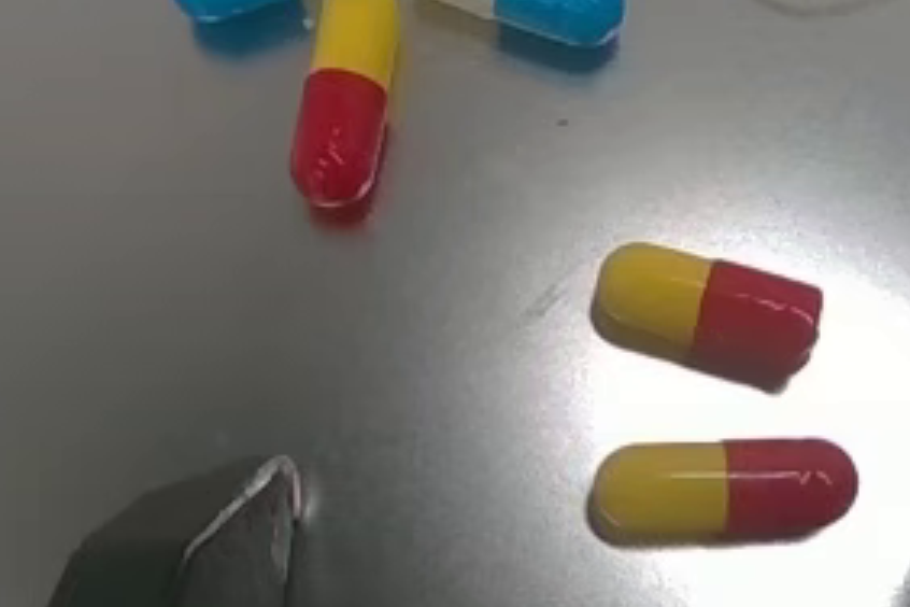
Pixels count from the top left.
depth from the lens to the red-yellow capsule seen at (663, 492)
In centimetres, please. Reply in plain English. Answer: Measured from the camera, the red-yellow capsule seen at (663, 492) is 10.2 cm away.
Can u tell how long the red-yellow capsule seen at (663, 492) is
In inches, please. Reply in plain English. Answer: The true length of the red-yellow capsule seen at (663, 492), not its pixel size, is 0.8 in.
